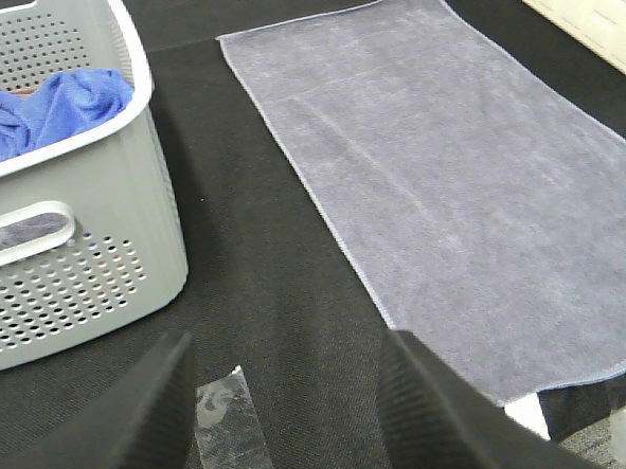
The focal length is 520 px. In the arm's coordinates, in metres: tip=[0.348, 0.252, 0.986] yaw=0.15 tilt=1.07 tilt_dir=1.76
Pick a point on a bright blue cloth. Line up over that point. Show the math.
Bright blue cloth: pixel (34, 111)
Going straight down, the gripper lands: below the picture
Gap right in the picture ≈ -0.232 m
Gap up in the picture ≈ 0.336 m
Picture right, in the arm's axes = (cos(yaw), sin(yaw)) = (cos(0.15), sin(0.15)) = (0.989, 0.149)
Picture up, in the arm's axes = (-sin(yaw), cos(yaw)) = (-0.149, 0.989)
Move = gap right × picture right + gap up × picture up = -0.232 × (0.989, 0.149) + 0.336 × (-0.149, 0.989) = (-0.280, 0.298) m
New position = tip + move = (0.348, 0.252) + (-0.280, 0.298) = (0.068, 0.550) m
Length of the move = √((-0.280)² + 0.298²) = 0.409 m
Lined up before moving (within 0.02 m)? 0.409 ≥ 0.02, so no
